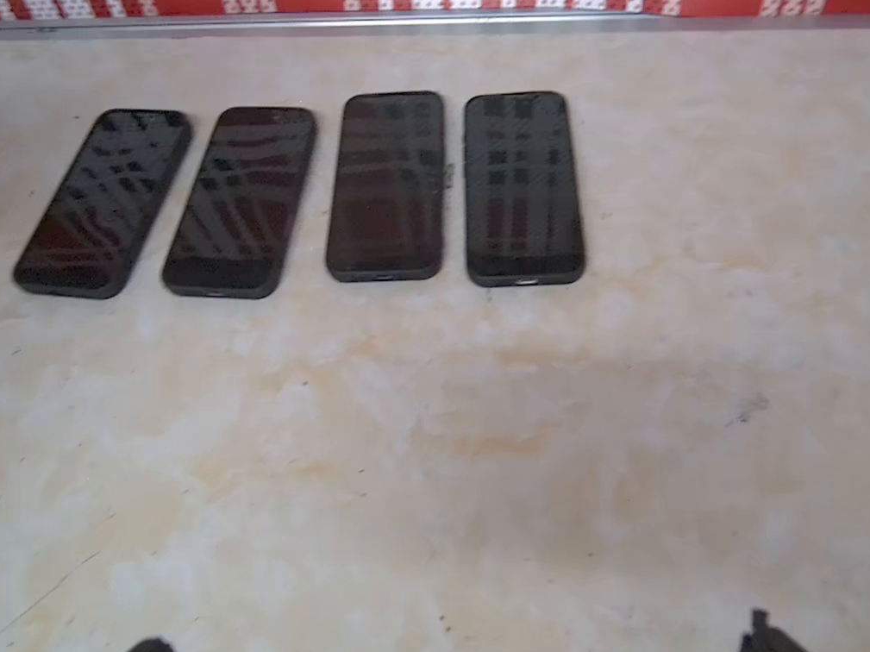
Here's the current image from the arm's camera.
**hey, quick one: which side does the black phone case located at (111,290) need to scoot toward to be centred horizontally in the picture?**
right

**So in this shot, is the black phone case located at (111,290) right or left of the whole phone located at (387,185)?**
left

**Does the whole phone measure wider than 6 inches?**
nope

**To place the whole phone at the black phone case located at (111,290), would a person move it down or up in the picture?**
down

